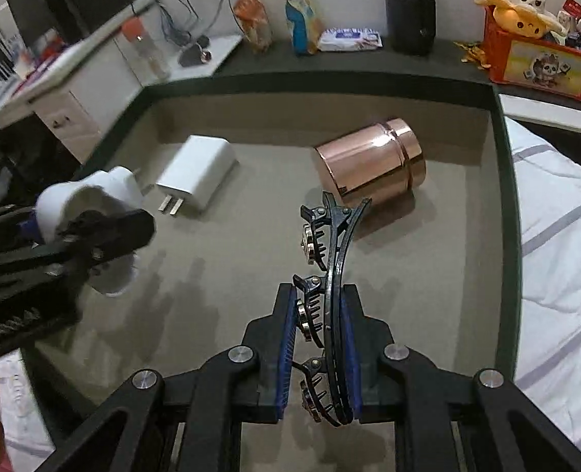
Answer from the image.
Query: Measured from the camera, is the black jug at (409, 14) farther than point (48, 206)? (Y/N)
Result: Y
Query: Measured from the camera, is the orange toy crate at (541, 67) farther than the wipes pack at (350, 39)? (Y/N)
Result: N
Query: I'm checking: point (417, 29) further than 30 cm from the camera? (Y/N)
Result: Y
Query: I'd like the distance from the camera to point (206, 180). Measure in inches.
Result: ~8.2 in
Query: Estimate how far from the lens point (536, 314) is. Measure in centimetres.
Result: ~12.8 cm
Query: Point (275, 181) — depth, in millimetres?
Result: ~214 mm
